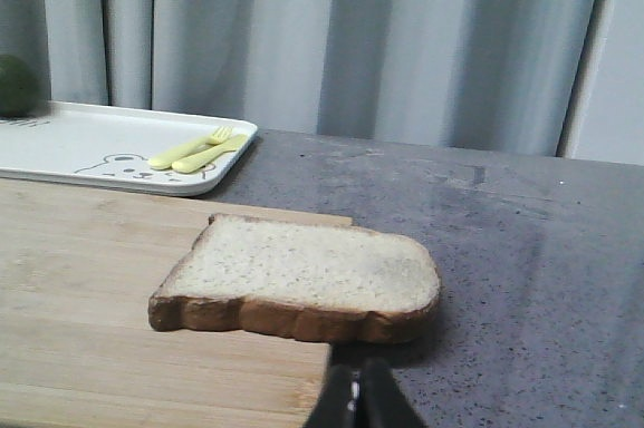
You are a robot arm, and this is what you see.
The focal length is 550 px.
1. Robot, how far are your fingertips from the bread at [303, 276]? No need to be exact. Reply in plain English.
About 169 mm from the bread at [303, 276].
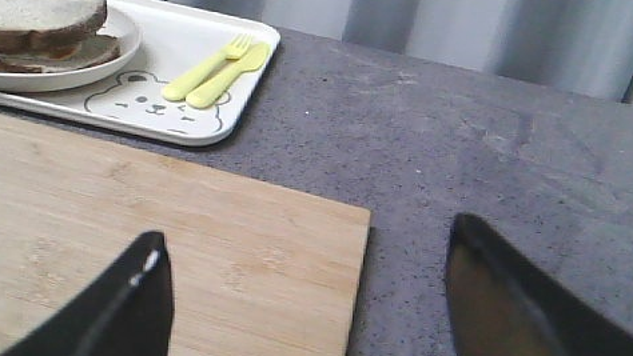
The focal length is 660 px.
2. Robot, how far are your fingertips from the cutting board at [199, 235]? No need to be exact. Reply in plain English.
About 296 mm from the cutting board at [199, 235].
